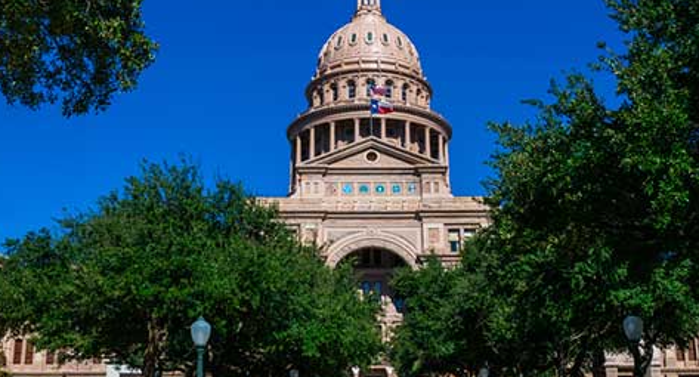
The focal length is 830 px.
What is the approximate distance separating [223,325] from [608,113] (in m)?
11.9

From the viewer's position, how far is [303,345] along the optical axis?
1117 inches

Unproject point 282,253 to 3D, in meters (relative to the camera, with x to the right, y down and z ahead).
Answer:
(-2.46, 2.41, 30.78)

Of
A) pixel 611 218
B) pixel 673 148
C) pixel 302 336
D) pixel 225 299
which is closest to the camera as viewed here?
pixel 673 148

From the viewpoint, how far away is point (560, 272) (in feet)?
87.6

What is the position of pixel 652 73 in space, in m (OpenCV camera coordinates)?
(6.55, -2.49, 17.85)

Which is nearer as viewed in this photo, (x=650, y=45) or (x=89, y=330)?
(x=650, y=45)

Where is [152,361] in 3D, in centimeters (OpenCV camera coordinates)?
(-595, 524, 2521)

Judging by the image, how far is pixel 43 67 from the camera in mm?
13612

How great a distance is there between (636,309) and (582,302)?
64.6 inches

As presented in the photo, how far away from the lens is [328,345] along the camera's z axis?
32108mm

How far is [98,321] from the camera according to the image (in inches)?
1033

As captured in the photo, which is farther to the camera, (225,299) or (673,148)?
(225,299)

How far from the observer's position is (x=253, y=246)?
2751 cm

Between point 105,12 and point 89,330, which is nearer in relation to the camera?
point 105,12

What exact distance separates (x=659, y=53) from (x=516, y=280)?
47.6 ft

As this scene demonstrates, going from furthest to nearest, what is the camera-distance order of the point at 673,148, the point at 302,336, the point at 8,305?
the point at 8,305
the point at 302,336
the point at 673,148

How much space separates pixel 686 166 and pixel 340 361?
25.5m

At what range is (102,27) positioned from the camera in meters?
12.8

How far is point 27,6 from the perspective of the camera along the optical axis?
1218 centimetres

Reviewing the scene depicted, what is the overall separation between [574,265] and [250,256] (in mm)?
10070

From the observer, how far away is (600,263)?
2433 centimetres

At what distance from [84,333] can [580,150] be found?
1885 centimetres
